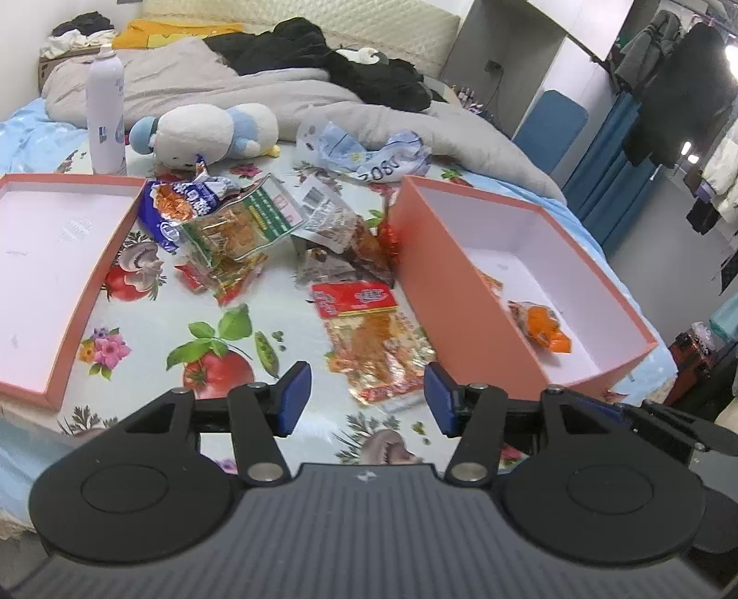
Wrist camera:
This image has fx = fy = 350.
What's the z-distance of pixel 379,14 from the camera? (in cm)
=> 146.8 cm.
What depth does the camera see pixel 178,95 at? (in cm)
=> 55.3 cm.
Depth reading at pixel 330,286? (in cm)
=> 42.0 cm.
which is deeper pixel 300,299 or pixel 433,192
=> Pixel 433,192.
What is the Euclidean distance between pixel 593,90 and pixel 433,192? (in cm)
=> 211.1 cm.
